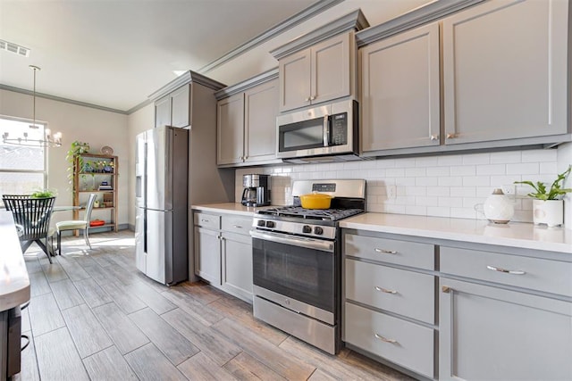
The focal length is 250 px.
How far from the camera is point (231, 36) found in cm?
304

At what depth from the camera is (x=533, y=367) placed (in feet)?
3.70

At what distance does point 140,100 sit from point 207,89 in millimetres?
3176

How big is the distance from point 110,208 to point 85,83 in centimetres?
259

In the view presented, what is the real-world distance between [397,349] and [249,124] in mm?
2419

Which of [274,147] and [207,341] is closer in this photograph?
[207,341]

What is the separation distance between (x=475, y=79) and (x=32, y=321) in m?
3.77

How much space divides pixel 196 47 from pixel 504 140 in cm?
349

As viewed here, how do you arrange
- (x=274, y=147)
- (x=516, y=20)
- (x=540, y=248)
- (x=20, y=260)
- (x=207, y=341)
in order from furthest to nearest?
(x=274, y=147), (x=207, y=341), (x=516, y=20), (x=540, y=248), (x=20, y=260)

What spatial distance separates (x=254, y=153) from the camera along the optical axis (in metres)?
2.76

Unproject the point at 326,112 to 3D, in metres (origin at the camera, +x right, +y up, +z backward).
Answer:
(0.33, 0.64, -2.01)

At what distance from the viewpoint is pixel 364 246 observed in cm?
158

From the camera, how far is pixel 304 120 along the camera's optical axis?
216 centimetres

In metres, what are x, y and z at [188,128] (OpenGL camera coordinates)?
(-1.16, 0.74, -2.91)

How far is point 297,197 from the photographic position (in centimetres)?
259

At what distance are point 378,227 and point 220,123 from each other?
2404 millimetres

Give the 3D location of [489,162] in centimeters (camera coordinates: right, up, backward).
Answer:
(142, 19, -171)

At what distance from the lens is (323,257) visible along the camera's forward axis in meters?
1.68

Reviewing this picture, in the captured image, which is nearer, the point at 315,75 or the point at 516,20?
the point at 516,20

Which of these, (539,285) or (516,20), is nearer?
(539,285)

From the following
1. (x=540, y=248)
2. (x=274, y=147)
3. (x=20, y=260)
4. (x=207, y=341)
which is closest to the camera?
(x=20, y=260)

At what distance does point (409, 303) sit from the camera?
4.68ft

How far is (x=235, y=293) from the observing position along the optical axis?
242cm
